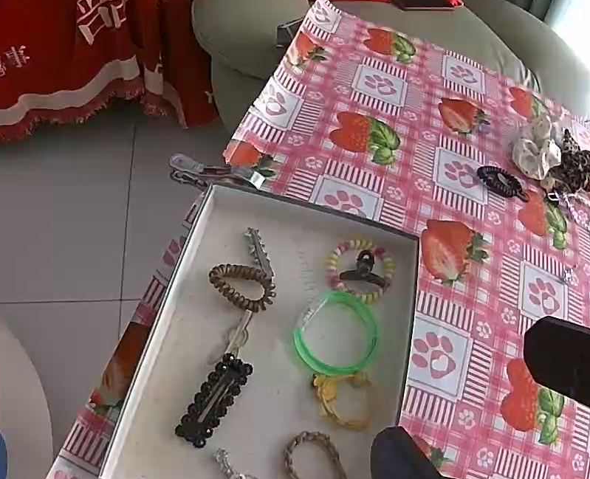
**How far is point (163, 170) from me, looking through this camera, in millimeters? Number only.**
1157

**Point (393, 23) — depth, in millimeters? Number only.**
933

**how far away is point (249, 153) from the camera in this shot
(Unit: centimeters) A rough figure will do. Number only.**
51

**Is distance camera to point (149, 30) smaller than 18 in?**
Nope.

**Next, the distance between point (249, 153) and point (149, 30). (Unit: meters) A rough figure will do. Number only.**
0.63

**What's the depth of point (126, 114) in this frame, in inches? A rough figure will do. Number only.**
49

